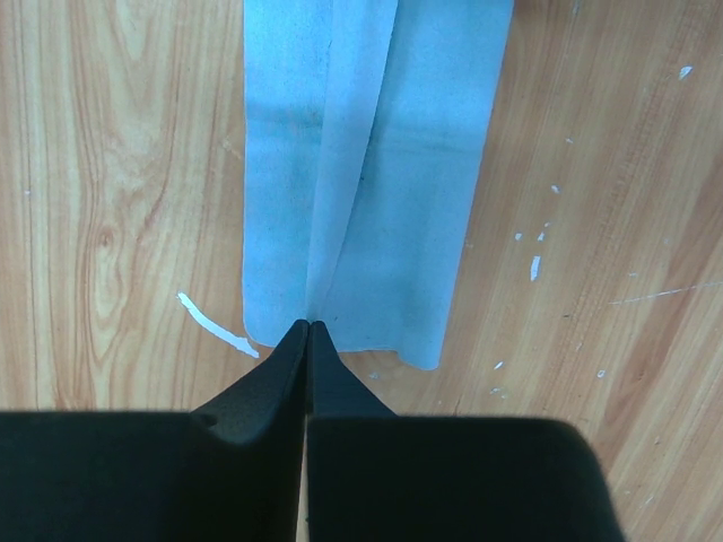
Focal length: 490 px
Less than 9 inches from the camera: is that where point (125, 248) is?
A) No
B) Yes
B

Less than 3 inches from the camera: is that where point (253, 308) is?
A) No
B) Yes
A

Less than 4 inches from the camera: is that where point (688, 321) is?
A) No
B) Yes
A

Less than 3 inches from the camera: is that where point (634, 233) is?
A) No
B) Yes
A

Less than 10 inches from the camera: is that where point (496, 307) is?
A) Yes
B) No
A

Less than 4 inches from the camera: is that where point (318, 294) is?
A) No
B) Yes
A

